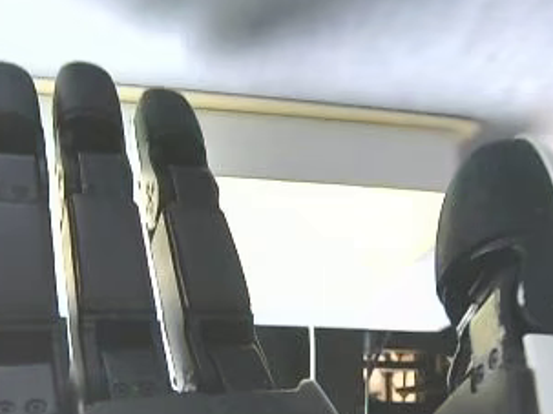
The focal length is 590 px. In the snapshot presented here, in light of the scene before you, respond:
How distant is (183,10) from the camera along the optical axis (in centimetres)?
17.6

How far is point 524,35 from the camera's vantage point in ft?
0.606

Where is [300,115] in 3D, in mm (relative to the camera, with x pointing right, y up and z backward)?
(8, 30, -205)

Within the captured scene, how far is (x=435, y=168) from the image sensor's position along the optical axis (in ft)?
0.722

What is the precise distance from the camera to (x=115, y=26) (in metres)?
0.182

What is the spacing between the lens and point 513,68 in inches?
7.79

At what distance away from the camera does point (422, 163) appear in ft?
0.716

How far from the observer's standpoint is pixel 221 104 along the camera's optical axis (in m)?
0.199

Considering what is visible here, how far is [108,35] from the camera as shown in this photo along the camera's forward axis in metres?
0.185

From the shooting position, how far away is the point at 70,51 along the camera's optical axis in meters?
0.191
